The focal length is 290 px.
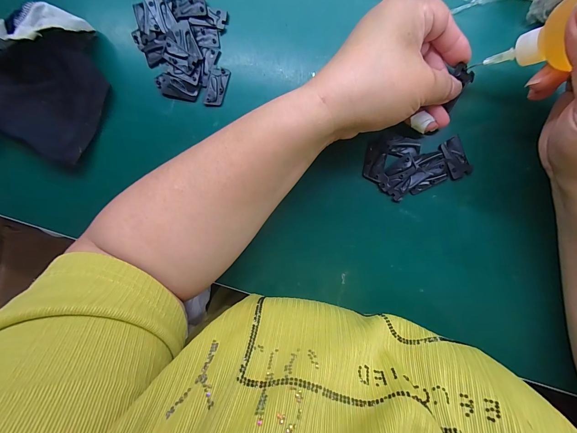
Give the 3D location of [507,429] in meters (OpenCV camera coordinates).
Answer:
(0.116, 0.112, 0.151)

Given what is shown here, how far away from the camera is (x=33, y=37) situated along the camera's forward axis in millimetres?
223

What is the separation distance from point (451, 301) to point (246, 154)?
0.218 m

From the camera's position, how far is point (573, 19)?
15.2cm

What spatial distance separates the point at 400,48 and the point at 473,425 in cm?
22.1

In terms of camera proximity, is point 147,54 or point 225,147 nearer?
point 225,147

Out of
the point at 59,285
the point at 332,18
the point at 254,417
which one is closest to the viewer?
the point at 254,417

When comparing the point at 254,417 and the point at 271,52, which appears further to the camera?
the point at 271,52

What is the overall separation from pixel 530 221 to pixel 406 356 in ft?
0.503

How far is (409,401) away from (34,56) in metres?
0.377

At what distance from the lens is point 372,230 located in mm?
261

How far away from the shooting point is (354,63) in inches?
6.92

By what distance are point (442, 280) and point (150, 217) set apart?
0.808 ft

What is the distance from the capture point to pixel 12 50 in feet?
0.773

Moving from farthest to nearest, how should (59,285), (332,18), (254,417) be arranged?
(332,18), (59,285), (254,417)

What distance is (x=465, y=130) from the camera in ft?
0.797

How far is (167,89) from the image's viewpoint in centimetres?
26.4

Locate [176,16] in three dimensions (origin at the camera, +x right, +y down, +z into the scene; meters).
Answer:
(-0.101, -0.180, 0.258)

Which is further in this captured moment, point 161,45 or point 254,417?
point 161,45

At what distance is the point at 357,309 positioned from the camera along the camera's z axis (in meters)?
0.271

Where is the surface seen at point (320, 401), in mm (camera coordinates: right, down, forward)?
(17, 99, 154)

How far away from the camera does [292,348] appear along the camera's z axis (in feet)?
0.582

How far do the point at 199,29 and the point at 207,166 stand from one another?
147mm
